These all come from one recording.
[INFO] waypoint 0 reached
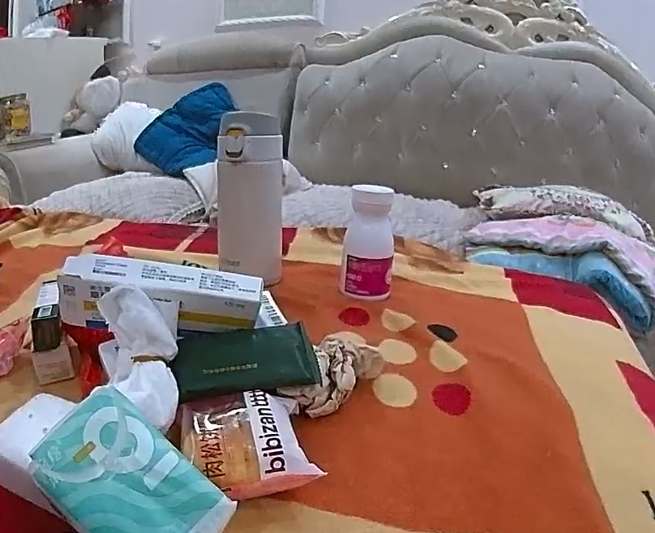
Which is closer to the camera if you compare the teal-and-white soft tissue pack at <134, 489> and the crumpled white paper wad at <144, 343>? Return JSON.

{"result": "teal-and-white soft tissue pack"}

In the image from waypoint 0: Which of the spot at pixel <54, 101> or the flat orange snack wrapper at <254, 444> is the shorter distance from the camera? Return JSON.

{"result": "flat orange snack wrapper at <254, 444>"}

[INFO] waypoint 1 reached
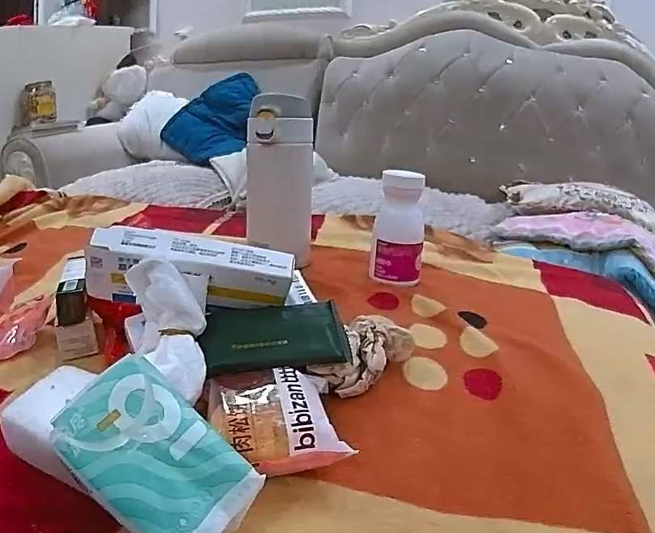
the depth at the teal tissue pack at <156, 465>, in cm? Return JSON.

{"result_cm": 17}

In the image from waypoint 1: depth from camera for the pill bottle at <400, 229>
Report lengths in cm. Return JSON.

{"result_cm": 46}

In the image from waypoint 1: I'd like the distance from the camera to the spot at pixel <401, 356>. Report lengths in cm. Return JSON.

{"result_cm": 33}

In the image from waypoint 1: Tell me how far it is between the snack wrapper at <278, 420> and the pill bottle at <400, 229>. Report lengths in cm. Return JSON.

{"result_cm": 27}

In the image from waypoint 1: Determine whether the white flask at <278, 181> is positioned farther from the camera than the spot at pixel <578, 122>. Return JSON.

{"result": false}

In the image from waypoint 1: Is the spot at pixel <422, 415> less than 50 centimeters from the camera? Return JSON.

{"result": true}

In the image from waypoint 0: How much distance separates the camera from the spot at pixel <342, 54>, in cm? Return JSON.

{"result_cm": 176}

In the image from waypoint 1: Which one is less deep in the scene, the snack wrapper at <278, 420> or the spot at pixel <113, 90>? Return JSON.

{"result": "snack wrapper at <278, 420>"}

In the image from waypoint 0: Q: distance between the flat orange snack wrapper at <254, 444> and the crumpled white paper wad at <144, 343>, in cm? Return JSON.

{"result_cm": 9}

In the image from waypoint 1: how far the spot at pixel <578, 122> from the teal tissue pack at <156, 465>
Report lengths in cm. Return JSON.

{"result_cm": 161}

